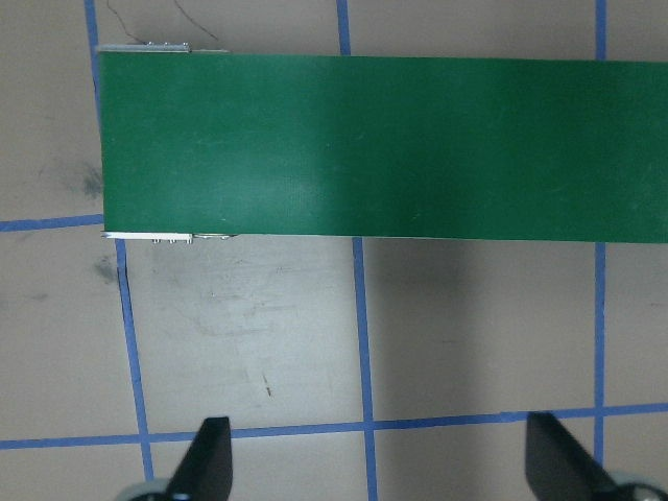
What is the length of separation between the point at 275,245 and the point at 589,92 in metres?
0.313

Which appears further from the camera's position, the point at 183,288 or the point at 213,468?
the point at 183,288

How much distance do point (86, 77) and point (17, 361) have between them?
304 millimetres

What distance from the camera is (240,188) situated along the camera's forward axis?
41.1 centimetres

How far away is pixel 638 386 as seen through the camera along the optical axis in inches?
19.64

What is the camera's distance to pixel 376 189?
409 mm

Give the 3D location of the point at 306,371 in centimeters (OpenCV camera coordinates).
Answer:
(-3.4, 12.7, 50.4)

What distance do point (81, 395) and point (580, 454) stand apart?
0.526 m

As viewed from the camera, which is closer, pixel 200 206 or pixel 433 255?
pixel 200 206

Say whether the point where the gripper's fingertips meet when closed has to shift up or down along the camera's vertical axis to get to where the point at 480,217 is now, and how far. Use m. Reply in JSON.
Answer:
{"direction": "up", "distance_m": 0.086}

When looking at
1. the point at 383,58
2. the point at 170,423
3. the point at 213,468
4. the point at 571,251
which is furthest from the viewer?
the point at 170,423

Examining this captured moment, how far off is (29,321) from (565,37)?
1.995ft

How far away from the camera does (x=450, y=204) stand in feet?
1.343

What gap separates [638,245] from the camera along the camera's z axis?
0.481 meters

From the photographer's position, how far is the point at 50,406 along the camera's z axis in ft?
1.689

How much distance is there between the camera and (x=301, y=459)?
0.517m

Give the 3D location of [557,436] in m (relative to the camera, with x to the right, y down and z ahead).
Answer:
(0.058, 0.050, 0.128)

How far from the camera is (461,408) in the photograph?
506 millimetres

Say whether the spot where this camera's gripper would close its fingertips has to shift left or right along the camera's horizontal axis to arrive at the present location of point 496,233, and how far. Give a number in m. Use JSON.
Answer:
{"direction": "right", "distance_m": 0.122}

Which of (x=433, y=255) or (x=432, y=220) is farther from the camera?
(x=433, y=255)

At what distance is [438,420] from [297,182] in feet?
0.959

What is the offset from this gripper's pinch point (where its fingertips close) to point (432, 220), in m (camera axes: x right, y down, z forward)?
(0.068, -0.083, 0.250)

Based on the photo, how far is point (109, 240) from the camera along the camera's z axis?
491mm

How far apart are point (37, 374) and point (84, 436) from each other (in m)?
0.084

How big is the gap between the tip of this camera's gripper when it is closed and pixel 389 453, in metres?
0.390

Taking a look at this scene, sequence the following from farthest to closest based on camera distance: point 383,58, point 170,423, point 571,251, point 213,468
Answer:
point 170,423, point 571,251, point 383,58, point 213,468

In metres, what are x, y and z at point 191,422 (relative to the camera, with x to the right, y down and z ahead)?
(-0.157, 0.184, 0.514)
